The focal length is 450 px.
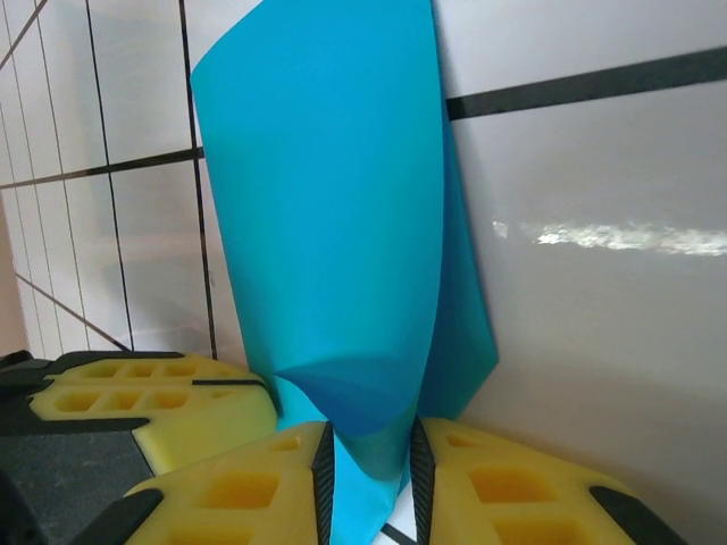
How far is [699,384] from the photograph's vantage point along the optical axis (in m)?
0.062

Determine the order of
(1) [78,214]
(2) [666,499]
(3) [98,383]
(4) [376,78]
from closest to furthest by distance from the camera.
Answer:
(2) [666,499] < (4) [376,78] < (3) [98,383] < (1) [78,214]

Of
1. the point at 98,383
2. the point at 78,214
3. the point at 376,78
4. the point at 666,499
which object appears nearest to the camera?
the point at 666,499

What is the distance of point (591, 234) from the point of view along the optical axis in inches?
2.70

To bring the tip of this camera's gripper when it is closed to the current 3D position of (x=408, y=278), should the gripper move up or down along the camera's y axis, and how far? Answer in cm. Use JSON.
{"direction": "up", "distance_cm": 3.4}

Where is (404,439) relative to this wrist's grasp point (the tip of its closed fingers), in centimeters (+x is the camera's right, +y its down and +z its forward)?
(0.7, 0.2, 0.7)

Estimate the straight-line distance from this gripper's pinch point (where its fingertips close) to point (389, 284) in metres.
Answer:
0.034

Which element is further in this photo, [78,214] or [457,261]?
[78,214]

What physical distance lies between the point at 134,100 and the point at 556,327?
7.50 inches

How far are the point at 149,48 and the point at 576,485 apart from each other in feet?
0.637

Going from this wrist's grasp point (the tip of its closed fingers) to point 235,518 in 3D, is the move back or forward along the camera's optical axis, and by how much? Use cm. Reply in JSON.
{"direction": "back", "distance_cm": 3.5}

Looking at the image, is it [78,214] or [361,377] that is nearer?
[361,377]

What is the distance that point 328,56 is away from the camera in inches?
3.97

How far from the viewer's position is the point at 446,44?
0.266 feet

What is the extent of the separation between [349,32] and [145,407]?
0.110m

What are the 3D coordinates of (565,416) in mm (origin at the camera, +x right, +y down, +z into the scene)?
(35, 24, 76)

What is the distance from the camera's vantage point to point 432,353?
9.3cm

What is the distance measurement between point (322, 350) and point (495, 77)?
77 mm

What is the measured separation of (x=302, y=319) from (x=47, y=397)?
7.5 centimetres

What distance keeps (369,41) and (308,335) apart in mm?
74

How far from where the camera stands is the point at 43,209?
0.360 meters

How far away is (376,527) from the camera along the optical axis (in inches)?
4.45

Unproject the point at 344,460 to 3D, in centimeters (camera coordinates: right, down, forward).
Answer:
(-0.5, 4.8, 11.7)

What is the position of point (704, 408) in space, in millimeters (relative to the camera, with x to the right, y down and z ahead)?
(47, 18, 62)

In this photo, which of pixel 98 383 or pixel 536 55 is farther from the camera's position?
pixel 98 383

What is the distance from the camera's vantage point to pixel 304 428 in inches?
3.31

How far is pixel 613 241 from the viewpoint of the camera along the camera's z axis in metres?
0.067
